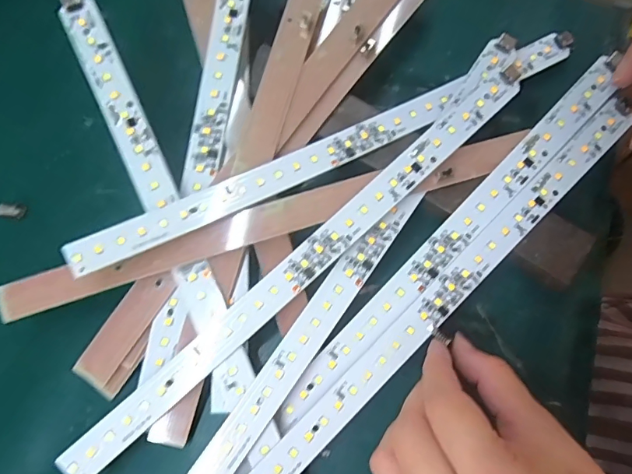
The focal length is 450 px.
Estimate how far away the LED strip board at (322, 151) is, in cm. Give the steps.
Edges: (72, 270), (568, 33)
True size ≈ 28.6 cm
Apparent size = √((568 - 72)² + (270 - 33)²) = 550 px
Distance from the camera = focal length · true size / apparent size = 450 · 28.6 / 550 = 23.4 cm
